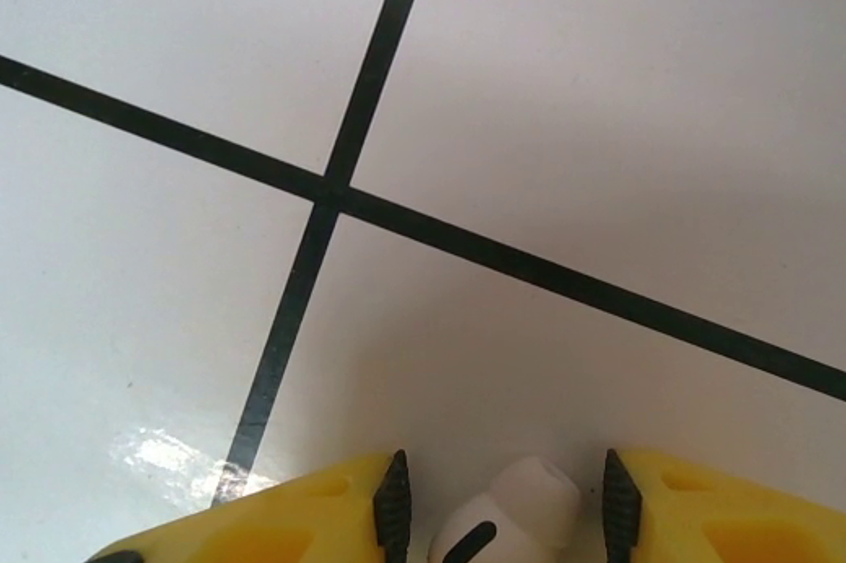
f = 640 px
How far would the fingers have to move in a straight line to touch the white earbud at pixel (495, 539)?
I'd put it at 0.7 cm.
